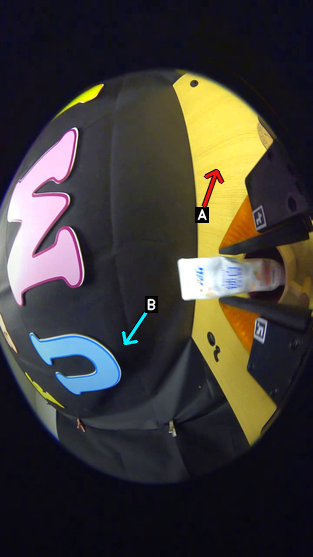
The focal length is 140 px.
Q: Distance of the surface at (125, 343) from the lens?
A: Around 33.8 centimeters.
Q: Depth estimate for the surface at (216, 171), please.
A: Around 23.2 centimeters.
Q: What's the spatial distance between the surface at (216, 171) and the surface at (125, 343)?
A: Around 50.8 centimeters.
